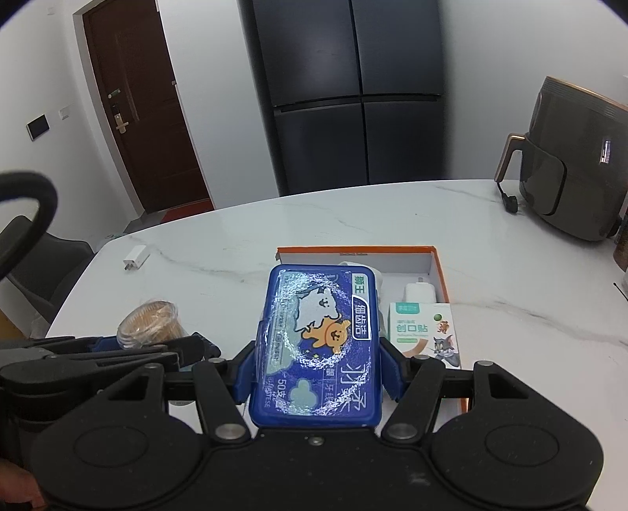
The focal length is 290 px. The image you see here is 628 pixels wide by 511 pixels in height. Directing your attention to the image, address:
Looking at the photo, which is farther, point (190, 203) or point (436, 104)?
point (190, 203)

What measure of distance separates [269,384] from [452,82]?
1509mm

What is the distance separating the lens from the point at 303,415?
10.1 centimetres

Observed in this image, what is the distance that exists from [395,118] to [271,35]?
0.687 m

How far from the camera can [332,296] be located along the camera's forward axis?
0.444ft

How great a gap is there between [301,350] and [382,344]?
0.114 ft

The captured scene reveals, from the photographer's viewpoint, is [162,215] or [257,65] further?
[162,215]

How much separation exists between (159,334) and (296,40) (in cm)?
130.1

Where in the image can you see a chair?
(47,271)

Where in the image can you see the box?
(440, 271)

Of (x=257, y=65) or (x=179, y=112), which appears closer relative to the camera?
(x=257, y=65)

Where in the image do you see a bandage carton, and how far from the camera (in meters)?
[427,334], 0.271 meters

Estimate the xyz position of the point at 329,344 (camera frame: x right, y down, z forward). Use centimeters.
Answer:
(0.7, 3.7, 12.0)

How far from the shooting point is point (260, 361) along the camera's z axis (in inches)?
4.57

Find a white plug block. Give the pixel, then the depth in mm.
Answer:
(419,293), 355 mm

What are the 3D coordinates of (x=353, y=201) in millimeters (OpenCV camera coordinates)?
(83, -114, 612)

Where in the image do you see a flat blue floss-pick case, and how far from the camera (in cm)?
[318, 346], 11.9 cm

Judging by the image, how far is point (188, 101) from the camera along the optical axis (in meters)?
1.117

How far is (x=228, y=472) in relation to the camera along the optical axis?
41mm

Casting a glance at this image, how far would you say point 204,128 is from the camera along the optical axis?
120.7cm

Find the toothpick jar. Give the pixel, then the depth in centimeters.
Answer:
[151,319], 16.8 centimeters

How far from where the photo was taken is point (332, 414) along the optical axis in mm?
101

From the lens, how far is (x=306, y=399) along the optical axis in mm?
105
